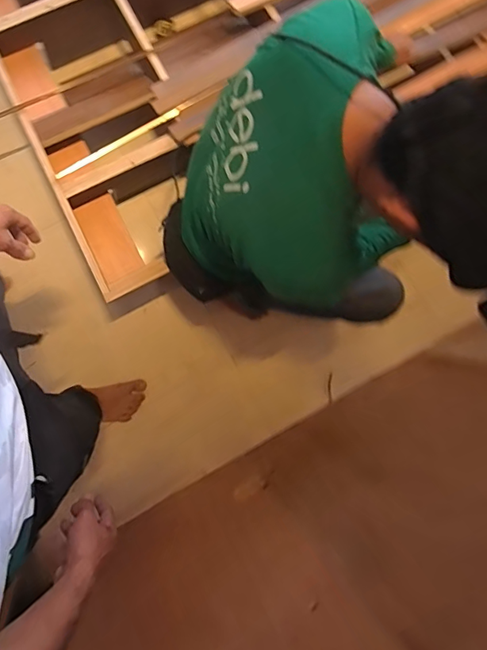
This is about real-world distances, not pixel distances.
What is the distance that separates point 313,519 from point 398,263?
2.812ft

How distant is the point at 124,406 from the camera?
1387 mm

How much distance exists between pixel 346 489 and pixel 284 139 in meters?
0.740

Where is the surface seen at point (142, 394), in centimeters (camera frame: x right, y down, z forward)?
(-31.0, 19.0, 140.7)

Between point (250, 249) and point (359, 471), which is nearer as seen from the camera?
point (250, 249)

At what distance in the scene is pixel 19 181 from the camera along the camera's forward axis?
1.288 metres

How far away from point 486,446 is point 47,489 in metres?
0.777

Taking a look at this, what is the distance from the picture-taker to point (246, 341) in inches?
58.81

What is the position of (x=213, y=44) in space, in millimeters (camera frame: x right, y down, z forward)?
(-77, -859, 1242)

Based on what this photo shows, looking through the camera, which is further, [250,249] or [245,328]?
[245,328]

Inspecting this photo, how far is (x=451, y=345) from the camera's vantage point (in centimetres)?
155.4

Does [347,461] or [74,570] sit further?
[347,461]

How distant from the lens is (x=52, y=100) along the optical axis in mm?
1118

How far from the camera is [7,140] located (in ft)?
4.175

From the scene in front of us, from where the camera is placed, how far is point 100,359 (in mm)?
1391

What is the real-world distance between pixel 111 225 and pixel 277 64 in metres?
0.761

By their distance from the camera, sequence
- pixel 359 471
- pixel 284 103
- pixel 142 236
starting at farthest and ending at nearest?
pixel 142 236 > pixel 359 471 > pixel 284 103

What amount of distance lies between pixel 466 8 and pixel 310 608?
1442 mm

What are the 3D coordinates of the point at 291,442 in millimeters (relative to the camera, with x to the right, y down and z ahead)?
(98, 275, 1372)

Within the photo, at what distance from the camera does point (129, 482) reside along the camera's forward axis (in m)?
1.419

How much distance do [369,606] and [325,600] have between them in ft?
0.232

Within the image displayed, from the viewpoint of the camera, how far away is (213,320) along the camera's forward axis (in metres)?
1.461

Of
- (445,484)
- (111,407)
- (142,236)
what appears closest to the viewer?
(445,484)
